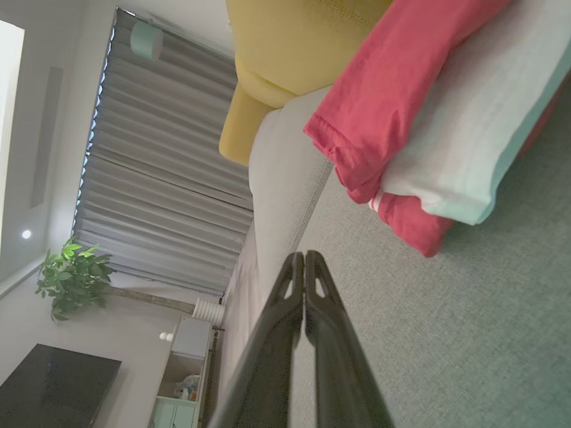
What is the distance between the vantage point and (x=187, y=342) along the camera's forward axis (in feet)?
9.09

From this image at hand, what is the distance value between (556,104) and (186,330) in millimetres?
3220

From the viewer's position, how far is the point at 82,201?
3.63 meters

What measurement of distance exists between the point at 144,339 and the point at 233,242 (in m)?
1.53

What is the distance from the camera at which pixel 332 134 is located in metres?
0.22

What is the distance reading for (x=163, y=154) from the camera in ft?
11.70

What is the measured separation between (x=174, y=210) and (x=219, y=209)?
545 mm

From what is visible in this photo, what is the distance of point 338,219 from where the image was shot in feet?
1.03

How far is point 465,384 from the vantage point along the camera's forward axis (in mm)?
124

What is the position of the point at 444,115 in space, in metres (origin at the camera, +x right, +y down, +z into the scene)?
(0.079, -0.049, 0.145)

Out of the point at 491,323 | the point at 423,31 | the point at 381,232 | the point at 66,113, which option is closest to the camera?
the point at 491,323

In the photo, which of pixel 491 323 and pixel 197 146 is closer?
pixel 491 323

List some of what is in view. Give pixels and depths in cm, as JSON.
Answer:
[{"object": "garment", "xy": [444, 119], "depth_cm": 14.4}]

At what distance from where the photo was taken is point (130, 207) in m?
3.70

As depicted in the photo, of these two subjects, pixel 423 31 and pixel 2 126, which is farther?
pixel 2 126

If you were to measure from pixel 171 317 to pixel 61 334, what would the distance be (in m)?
1.05

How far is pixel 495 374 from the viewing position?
0.376ft

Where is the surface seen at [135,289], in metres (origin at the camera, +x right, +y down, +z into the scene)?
(-1.741, 0.887, 3.441)
